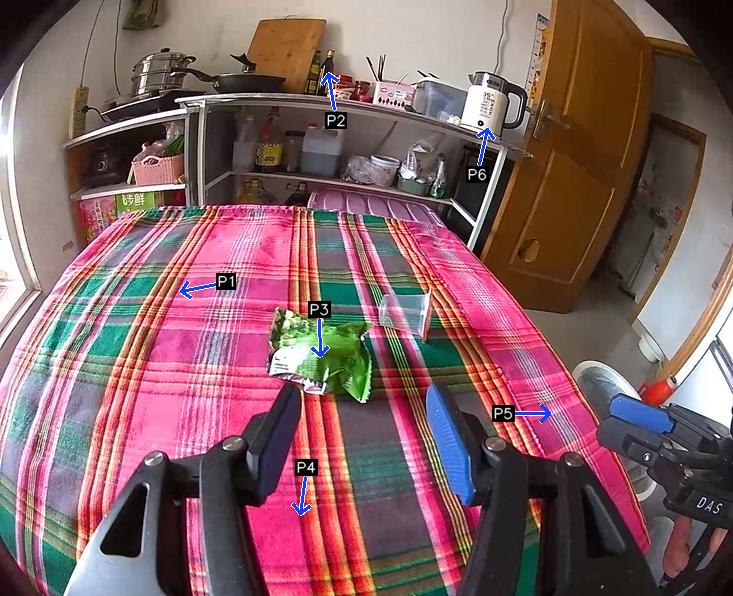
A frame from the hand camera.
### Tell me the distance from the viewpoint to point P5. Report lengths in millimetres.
195 millimetres.

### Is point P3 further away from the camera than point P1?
No.

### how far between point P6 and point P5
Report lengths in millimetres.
872 millimetres.

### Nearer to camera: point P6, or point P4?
Point P4.

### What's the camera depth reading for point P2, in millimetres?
841 millimetres.

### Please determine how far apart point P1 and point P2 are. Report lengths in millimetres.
1145 millimetres.

